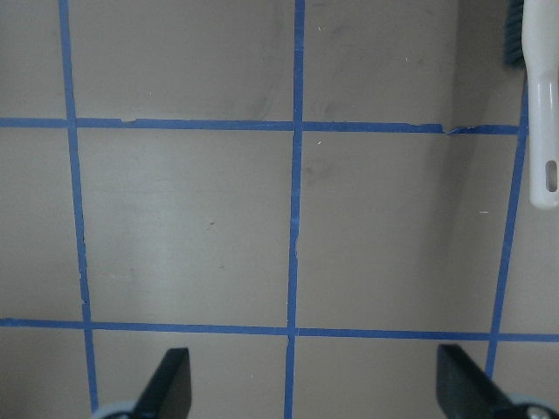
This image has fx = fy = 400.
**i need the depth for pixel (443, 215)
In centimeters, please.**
It's 44.6 cm away.

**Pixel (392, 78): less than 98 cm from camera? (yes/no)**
Yes.

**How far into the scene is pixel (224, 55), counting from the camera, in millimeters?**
Roughly 418 mm.

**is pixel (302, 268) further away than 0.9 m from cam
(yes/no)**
No.

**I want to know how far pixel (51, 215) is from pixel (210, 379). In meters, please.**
~0.270 m

